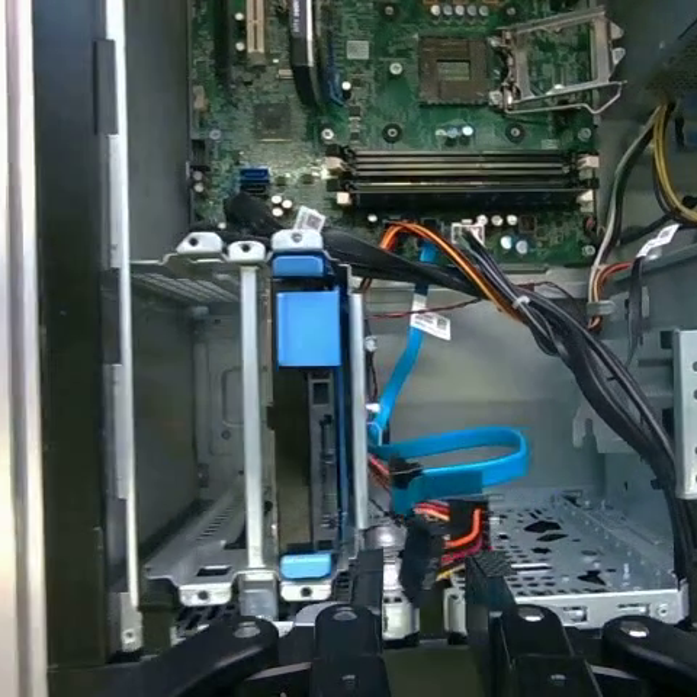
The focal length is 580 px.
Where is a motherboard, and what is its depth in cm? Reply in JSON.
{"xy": [360, 112], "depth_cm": 34.5}
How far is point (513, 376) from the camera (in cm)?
36.7
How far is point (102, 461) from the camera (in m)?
0.185
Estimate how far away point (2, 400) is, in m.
0.350
